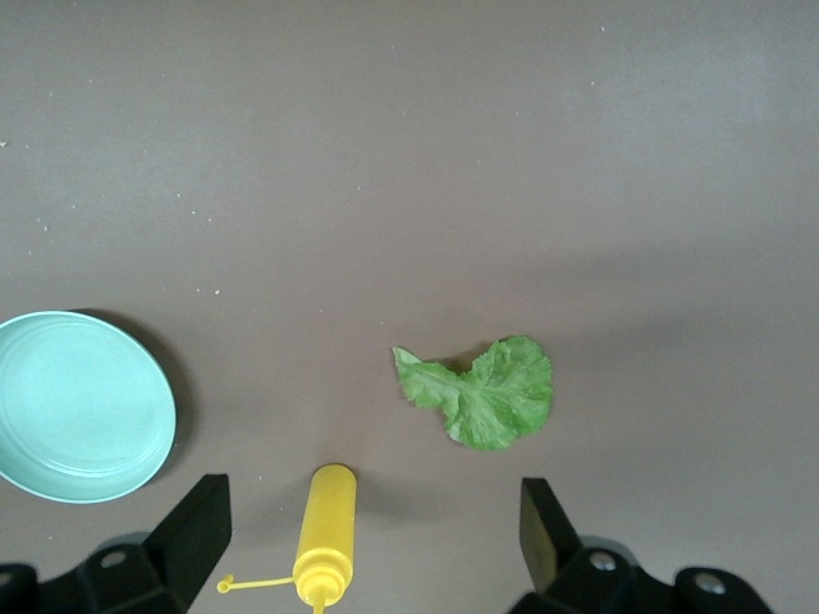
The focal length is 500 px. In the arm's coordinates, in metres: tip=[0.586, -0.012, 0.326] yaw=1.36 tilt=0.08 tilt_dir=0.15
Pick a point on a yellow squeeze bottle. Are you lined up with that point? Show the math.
Yellow squeeze bottle: pixel (323, 568)
Spot straight below the gripper: (388, 307)
Offset right in the image ~ -0.053 m
Offset up in the image ~ -0.180 m
Image right, in the arm's axes = (cos(yaw), sin(yaw)) = (cos(1.36), sin(1.36)) = (0.209, 0.978)
Image up, in the arm's axes = (-sin(yaw), cos(yaw)) = (-0.978, 0.209)
Move = offset right * image right + offset up * image up = -0.053 * (0.209, 0.978) + (-0.180) * (-0.978, 0.209) = (0.165, -0.089) m
New position = tip + move = (0.586, -0.012) + (0.165, -0.089) = (0.751, -0.101) m
Distance to move = sqrt(0.165**2 + (-0.089)**2) = 0.187 m
Lined up (within 0.02 m)? 0.187 >= 0.02, so no
